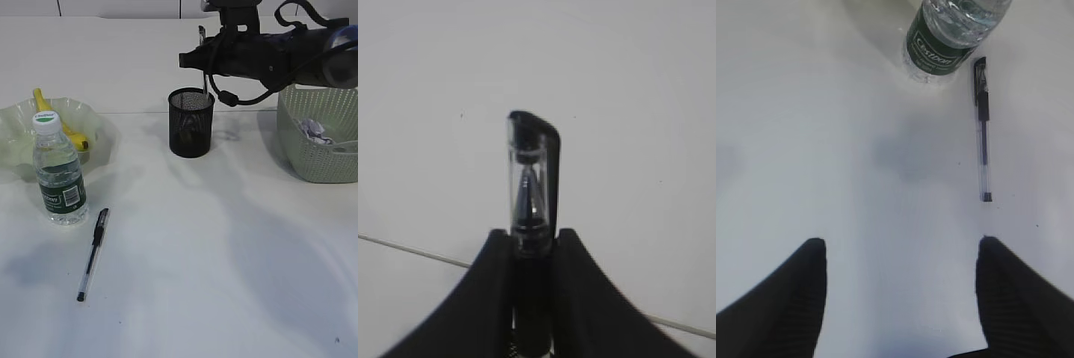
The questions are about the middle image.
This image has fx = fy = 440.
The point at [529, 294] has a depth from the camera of 0.109 m.
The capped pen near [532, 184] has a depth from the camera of 0.103 m.
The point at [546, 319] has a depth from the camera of 0.112 m.
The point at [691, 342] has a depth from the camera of 0.283 m.
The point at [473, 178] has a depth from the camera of 0.401 m.
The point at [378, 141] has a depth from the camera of 0.449 m.
